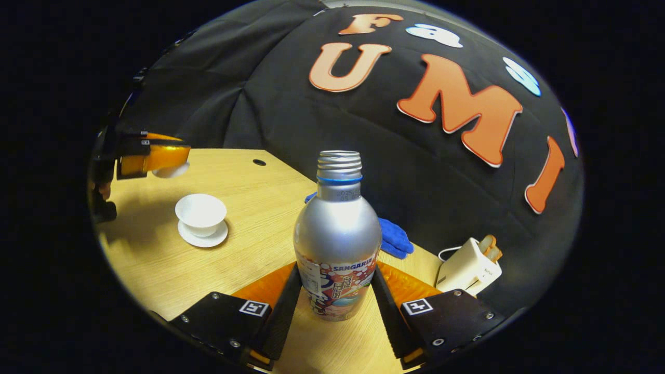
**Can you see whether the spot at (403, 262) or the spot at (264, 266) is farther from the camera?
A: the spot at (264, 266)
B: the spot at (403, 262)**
B

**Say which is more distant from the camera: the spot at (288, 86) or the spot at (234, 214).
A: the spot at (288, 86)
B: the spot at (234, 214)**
A

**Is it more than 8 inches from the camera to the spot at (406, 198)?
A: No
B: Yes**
B

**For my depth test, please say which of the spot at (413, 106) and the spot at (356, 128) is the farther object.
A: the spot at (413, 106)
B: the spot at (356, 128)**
B

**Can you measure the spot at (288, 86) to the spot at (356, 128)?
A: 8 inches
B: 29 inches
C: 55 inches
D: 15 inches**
D

